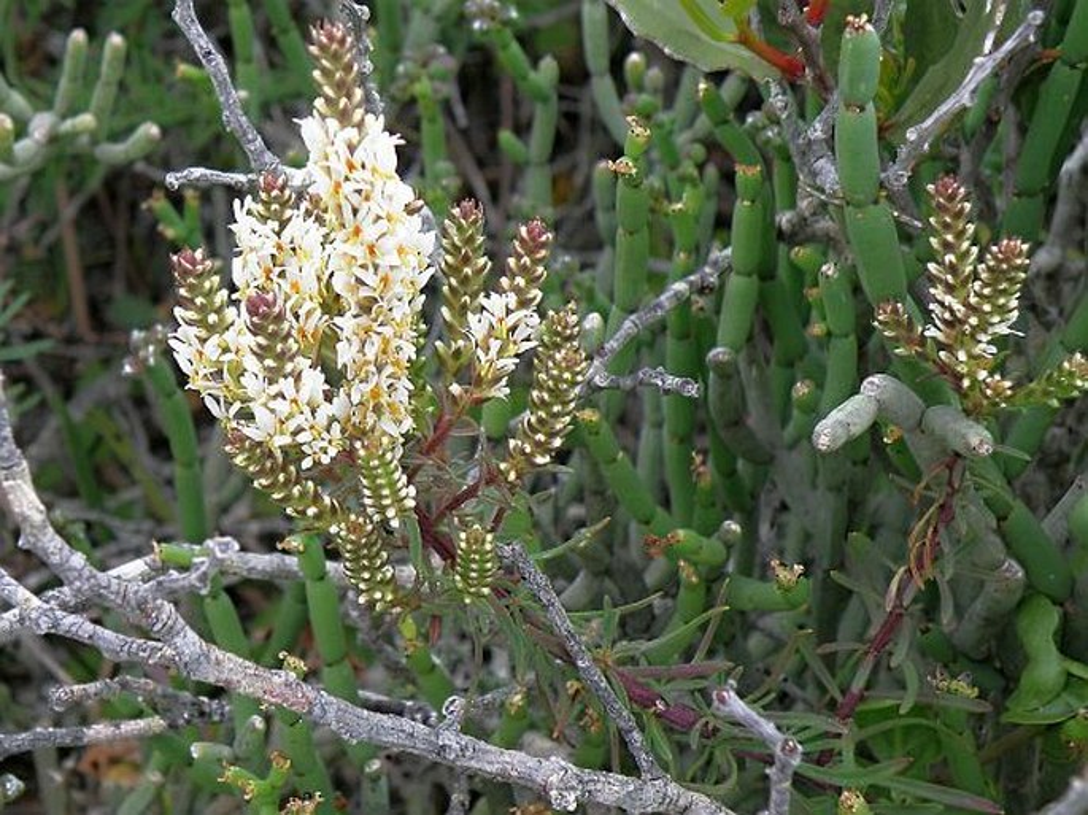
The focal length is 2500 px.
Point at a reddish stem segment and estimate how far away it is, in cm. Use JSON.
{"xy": [771, 53], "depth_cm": 44.5}
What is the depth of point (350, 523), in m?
0.389
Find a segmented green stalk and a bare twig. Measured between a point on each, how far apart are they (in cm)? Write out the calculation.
Segmented green stalk: at (196, 512), depth ~ 54.6 cm
Bare twig: at (583, 658), depth ~ 40.3 cm
Offset across the image ~ 8.4 cm
Depth offset = 54.6 - 40.3 = 14.3 cm
Total distance = sqrt(offset across the image**2 + depth offset**2) = sqrt(8.4**2 + 14.3**2) = 16.6 cm
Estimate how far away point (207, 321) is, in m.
0.385
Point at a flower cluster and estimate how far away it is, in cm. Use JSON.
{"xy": [366, 343], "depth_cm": 38.2}
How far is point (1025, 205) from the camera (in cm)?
48.5
